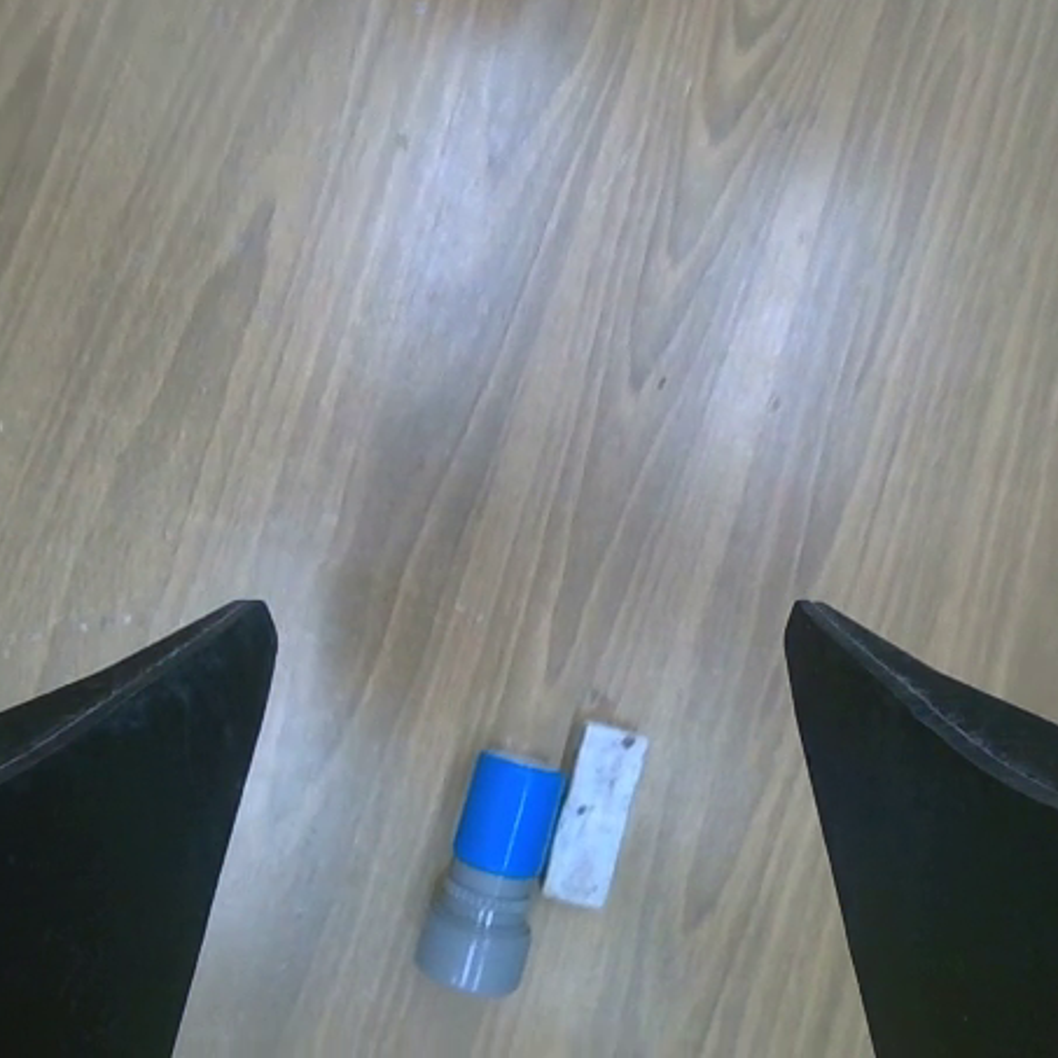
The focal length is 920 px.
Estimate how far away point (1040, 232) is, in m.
0.327
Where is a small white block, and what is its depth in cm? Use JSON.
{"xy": [610, 760], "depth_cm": 28.2}
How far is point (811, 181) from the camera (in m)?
0.315
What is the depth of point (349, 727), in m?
0.284
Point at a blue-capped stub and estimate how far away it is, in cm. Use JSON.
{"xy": [505, 825], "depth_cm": 26.2}
